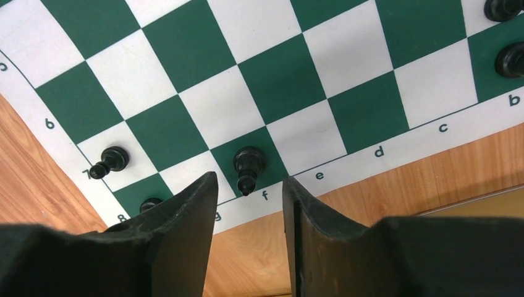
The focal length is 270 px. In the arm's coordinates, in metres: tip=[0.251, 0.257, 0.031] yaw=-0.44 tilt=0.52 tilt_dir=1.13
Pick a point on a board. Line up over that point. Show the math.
Board: pixel (353, 85)
Spot straight below the gripper: (248, 179)
Offset right in the image ≈ 0.057 m
Offset up in the image ≈ 0.050 m
Image right, in the arm's axes = (cos(yaw), sin(yaw)) = (cos(-0.44), sin(-0.44)) = (0.905, -0.426)
Image up, in the arm's axes = (-sin(yaw), cos(yaw)) = (0.426, 0.905)
Move = offset right × image right + offset up × image up = 0.057 × (0.905, -0.426) + 0.050 × (0.426, 0.905) = (0.073, 0.021) m
Target = tip + move = (0.251, 0.257) + (0.073, 0.021) = (0.324, 0.278) m
Distance to move = √(0.073² + 0.021²) = 0.076 m
Already lined up (within 0.02 m)? 0.076 ≥ 0.02, so no
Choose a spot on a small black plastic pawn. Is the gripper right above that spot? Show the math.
Small black plastic pawn: pixel (510, 58)
Spot straight below the gripper: (248, 179)
Offset right in the image ≈ 0.129 m
Offset up in the image ≈ 0.063 m
Image right, in the arm's axes = (cos(yaw), sin(yaw)) = (cos(-0.44), sin(-0.44)) = (0.905, -0.426)
Image up, in the arm's axes = (-sin(yaw), cos(yaw)) = (0.426, 0.905)
Move = offset right × image right + offset up × image up = 0.129 × (0.905, -0.426) + 0.063 × (0.426, 0.905) = (0.144, 0.002) m
Target = tip + move = (0.251, 0.257) + (0.144, 0.002) = (0.395, 0.259) m
Distance to move = √(0.144² + 0.002²) = 0.144 m
Lined up (within 0.02 m)? 0.144 ≥ 0.02, so no
